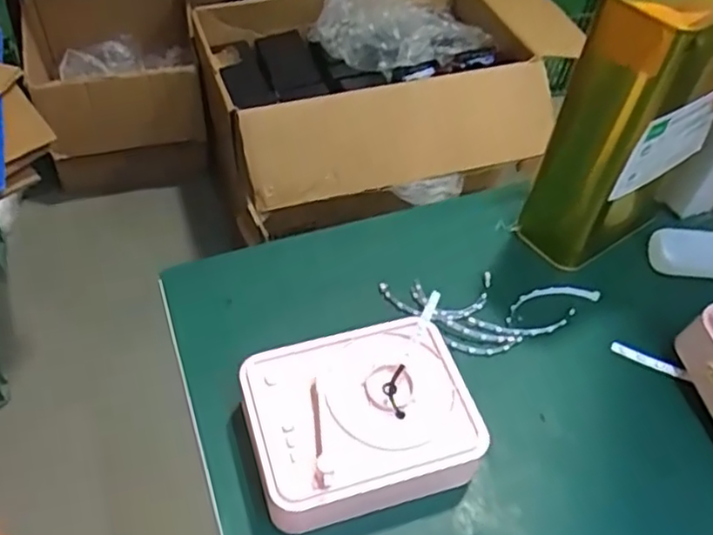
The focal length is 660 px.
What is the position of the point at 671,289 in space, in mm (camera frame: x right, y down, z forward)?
(230, 16, 500)

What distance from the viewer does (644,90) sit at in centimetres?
39.1

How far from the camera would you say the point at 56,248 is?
151.8 cm

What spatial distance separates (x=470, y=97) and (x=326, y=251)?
0.844 m

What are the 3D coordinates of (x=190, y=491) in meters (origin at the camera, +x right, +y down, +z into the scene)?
(-0.345, 0.463, 1.359)

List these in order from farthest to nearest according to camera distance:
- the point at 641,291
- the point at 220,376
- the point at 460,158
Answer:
the point at 460,158
the point at 641,291
the point at 220,376

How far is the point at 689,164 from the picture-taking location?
50.8 cm

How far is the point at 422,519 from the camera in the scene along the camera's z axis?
0.385 meters

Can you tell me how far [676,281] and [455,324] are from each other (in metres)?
0.174

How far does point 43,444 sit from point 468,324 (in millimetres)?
1120

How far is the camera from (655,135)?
0.416m

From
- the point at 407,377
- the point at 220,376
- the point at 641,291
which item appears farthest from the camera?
the point at 641,291

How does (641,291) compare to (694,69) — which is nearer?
(694,69)

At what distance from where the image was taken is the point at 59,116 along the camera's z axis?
1340mm

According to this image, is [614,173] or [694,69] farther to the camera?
[614,173]

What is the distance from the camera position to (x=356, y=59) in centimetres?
136.8

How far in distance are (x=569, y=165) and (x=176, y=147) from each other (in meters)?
1.139

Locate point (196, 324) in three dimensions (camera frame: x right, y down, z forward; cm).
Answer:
(-11.2, 4.0, 45.6)

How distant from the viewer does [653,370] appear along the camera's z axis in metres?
0.458

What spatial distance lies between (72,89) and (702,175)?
1.189m

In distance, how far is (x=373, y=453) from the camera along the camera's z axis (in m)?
0.361

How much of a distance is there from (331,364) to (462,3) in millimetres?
1335

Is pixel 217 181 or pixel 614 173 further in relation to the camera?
pixel 217 181
